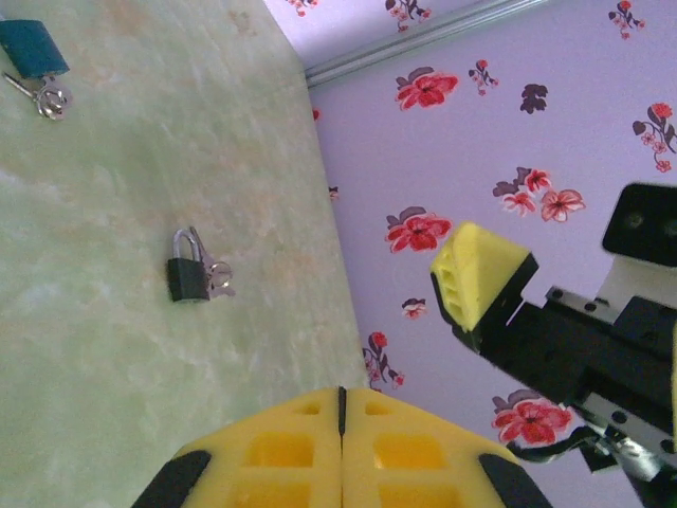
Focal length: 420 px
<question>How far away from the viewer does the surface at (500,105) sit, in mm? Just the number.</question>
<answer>746</answer>
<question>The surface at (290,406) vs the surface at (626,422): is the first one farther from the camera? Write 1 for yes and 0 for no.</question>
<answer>0</answer>
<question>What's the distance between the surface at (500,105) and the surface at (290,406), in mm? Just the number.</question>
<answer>790</answer>
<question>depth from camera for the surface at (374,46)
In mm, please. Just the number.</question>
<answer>802</answer>
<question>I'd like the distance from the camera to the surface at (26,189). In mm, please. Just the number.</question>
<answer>190</answer>
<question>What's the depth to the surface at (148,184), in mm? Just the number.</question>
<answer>275</answer>
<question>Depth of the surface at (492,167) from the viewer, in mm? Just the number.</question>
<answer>735</answer>
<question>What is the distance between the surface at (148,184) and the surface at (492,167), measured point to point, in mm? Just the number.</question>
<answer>618</answer>
